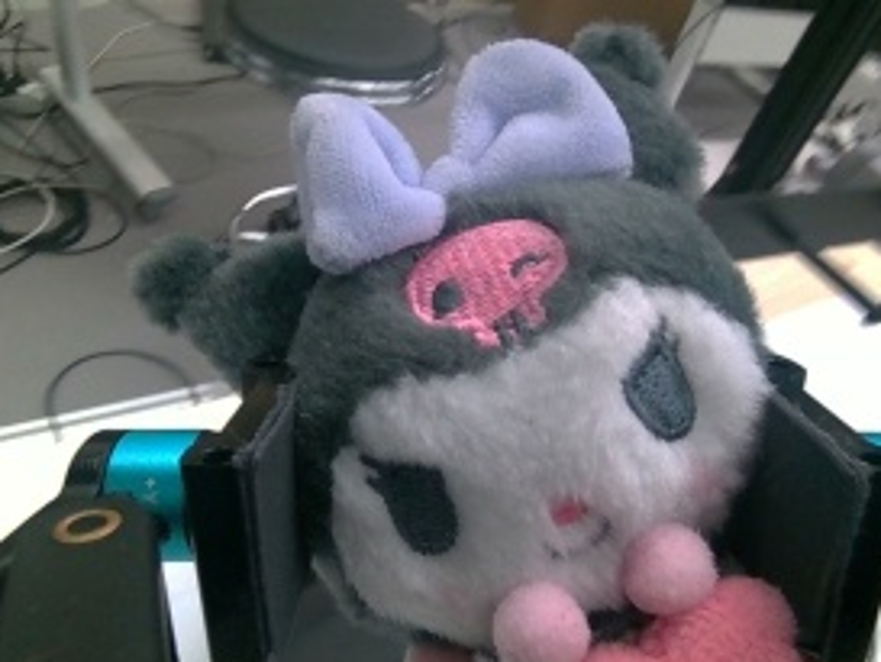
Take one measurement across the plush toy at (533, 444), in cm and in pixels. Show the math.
True size ≈ 6.1 cm
Endpoints: (305, 507), (766, 380)
Size in the image = sqrt((766 - 305)^2 + (507 - 380)^2) = 478 px
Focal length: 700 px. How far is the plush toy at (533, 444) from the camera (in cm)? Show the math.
Depth = focal length * true size / size in the image = 700 * 6.1 / 478 = 8.9 cm
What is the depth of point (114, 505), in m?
0.074
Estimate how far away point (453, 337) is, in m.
0.085
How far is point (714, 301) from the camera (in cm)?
8.7
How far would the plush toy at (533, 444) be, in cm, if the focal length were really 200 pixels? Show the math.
Depth = focal length * true size / size in the image = 200 * 6.1 / 478 = 2.6 cm
